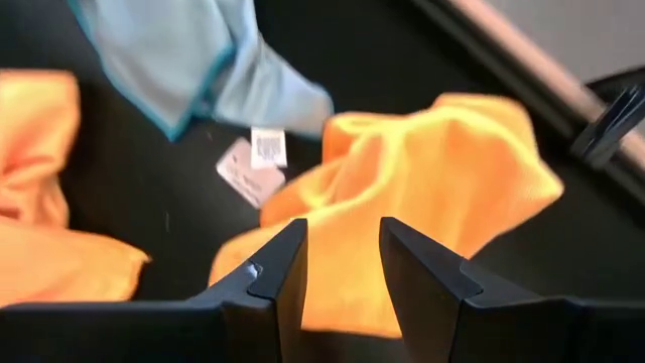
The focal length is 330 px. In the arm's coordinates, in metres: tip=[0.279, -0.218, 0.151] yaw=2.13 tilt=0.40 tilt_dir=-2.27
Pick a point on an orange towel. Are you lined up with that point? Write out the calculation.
Orange towel: pixel (404, 202)
Going straight down, the gripper lands at: (358, 213)
Gap right in the picture ~ 0.028 m
Gap up in the picture ~ 0.007 m
Picture right, in the arm's axes = (cos(yaw), sin(yaw)) = (cos(2.13), sin(2.13)) = (-0.531, 0.848)
Picture up, in the arm's axes = (-sin(yaw), cos(yaw)) = (-0.848, -0.531)
Move = gap right * picture right + gap up * picture up = 0.028 * (-0.531, 0.848) + 0.007 * (-0.848, -0.531) = (-0.021, 0.020) m
Target = tip + move = (0.279, -0.218) + (-0.021, 0.020) = (0.258, -0.198) m
Distance to move = sqrt((-0.021)**2 + 0.020**2) = 0.029 m
Lined up (within 0.02 m)? 0.029 >= 0.02, so no
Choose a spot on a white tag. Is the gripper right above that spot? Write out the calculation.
White tag: pixel (256, 159)
Going straight down, the gripper lands at: (358, 213)
Gap right in the picture ~ -0.073 m
Gap up in the picture ~ 0.036 m
Picture right, in the arm's axes = (cos(yaw), sin(yaw)) = (cos(2.13), sin(2.13)) = (-0.531, 0.848)
Picture up, in the arm's axes = (-sin(yaw), cos(yaw)) = (-0.848, -0.531)
Move = gap right * picture right + gap up * picture up = -0.073 * (-0.531, 0.848) + 0.036 * (-0.848, -0.531) = (0.008, -0.081) m
Target = tip + move = (0.279, -0.218) + (0.008, -0.081) = (0.287, -0.299) m
Distance to move = sqrt(0.008**2 + (-0.081)**2) = 0.081 m
Lined up (within 0.02 m)? 0.081 >= 0.02, so no
